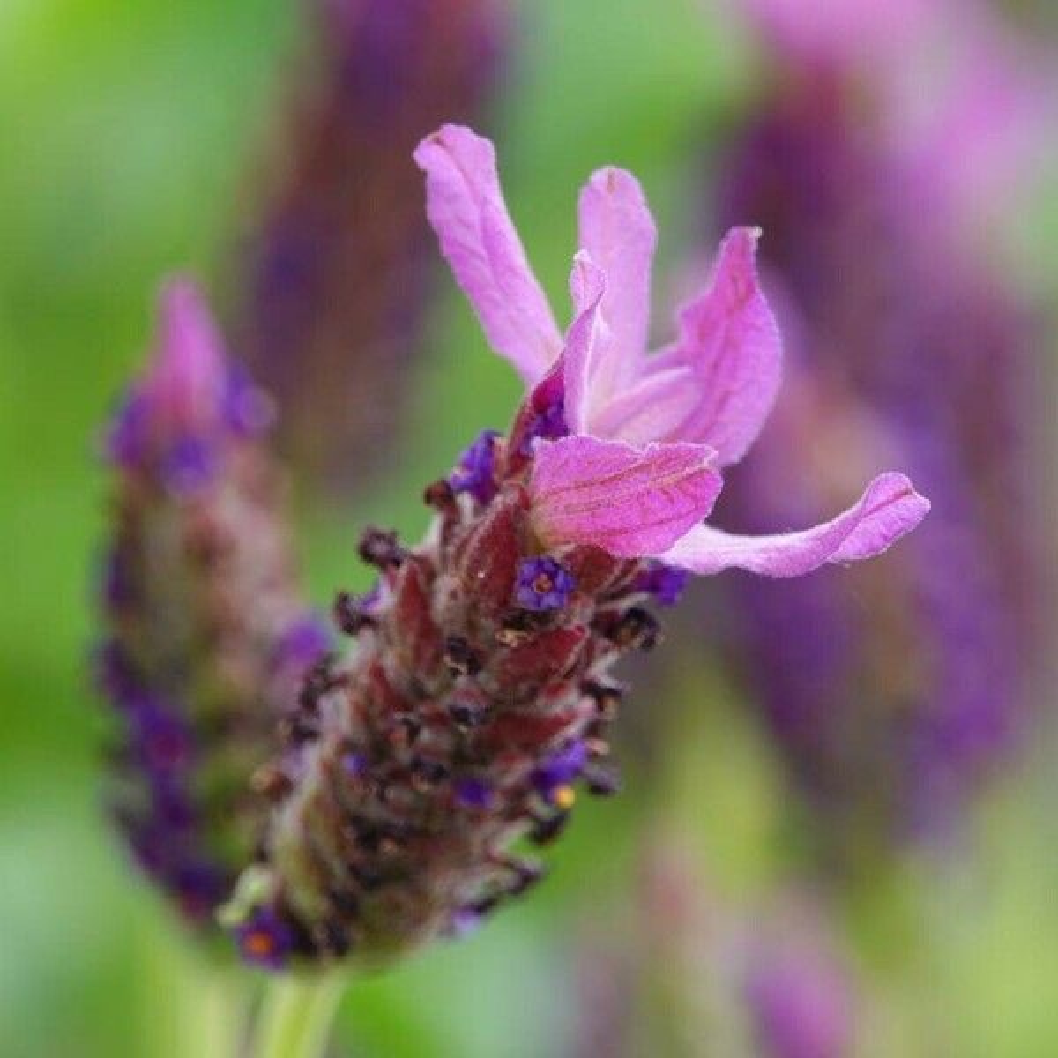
(1) Which sits further from the lens, the pink petal at (808,543) or the out-of-focus flower stalk at (194,609)?
Solution: The out-of-focus flower stalk.
(2) Please determine how far apart the out-of-focus flower stalk at (194,609) and the pink petal at (808,543) are. Roughly is fine.
Solution: Roughly 7 cm.
(3) Check the photo: how much farther is pixel (787,476) than the fuzzy flower spike at (521,586)? Roughly is fine.
Solution: Roughly 12 cm.
(4) depth from camera for pixel (131,603)
Roughly is fine.
Solution: Roughly 25 cm.
(5) What is the Euclidean distance between pixel (131,603) and the fuzzy flower spike at (521,586)? Roughly is fine.
Solution: Roughly 6 cm.
